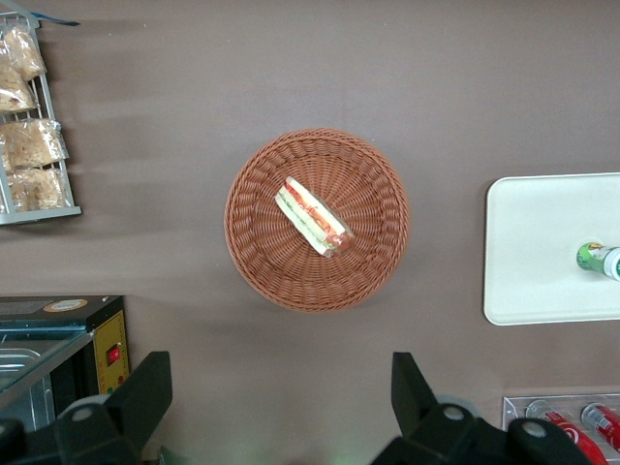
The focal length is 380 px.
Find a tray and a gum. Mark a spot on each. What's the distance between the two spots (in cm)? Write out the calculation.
Tray: at (542, 253), depth ~ 63.7 cm
Gum: at (595, 259), depth ~ 59.7 cm
Difference in the image plane ~ 6.0 cm
Depth difference = 63.7 - 59.7 = 4.0 cm
Straight-line distance = sqrt(difference in the image plane**2 + depth difference**2) = sqrt(6.0**2 + 4.0**2) = 7.2 cm
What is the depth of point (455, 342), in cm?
66.2
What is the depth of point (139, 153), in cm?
59.9
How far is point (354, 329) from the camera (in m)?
0.653
